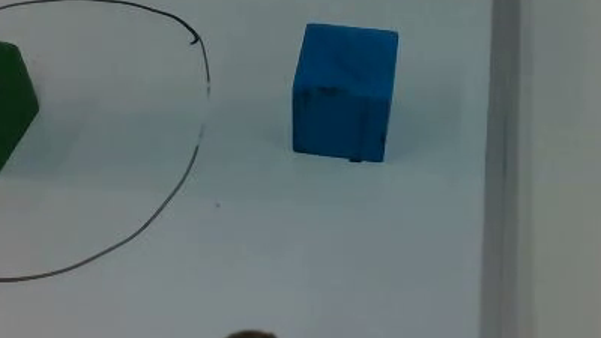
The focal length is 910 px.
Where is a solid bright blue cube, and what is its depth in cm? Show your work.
Pixel: (343, 84)
Edge pixels: (335, 156), (349, 28)
Span in the image = sqrt((349 - 335)**2 + (156 - 28)**2) = 129 px
Real span ~ 6.8 cm
Distance from the camera = focal length * real span / span in the image = 910 * 6.8 / 129 = 48.0 cm
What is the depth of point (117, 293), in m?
0.437
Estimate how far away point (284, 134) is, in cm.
50.2
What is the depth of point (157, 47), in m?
0.549
